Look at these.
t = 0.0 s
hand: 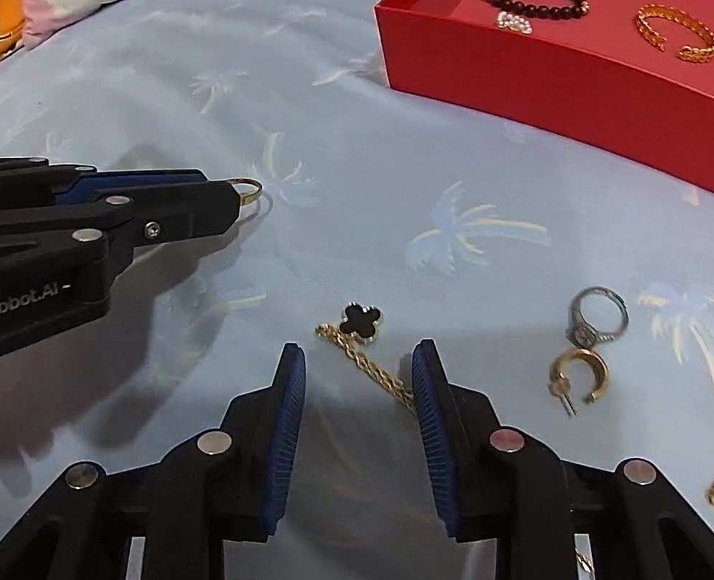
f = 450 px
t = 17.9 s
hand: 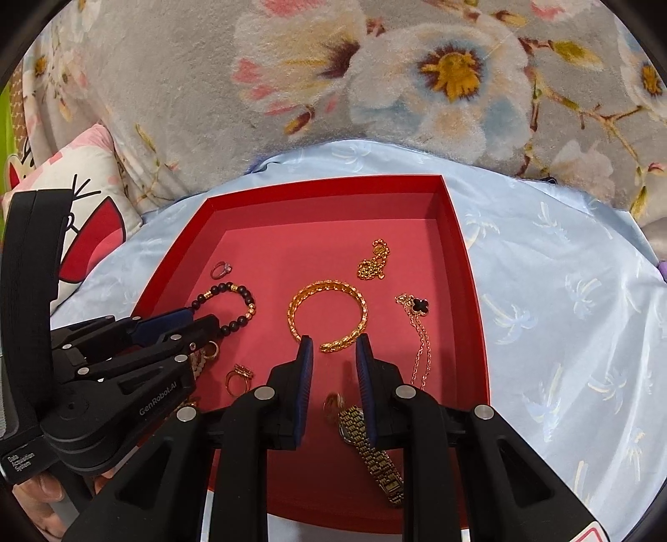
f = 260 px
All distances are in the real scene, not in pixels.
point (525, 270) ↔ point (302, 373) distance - 0.199 m
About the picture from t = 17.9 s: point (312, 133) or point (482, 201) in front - Point (482, 201)
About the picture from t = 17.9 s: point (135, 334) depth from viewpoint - 0.131 m
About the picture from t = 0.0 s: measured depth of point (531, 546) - 0.055 m
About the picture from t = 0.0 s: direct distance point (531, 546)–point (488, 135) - 0.167 m
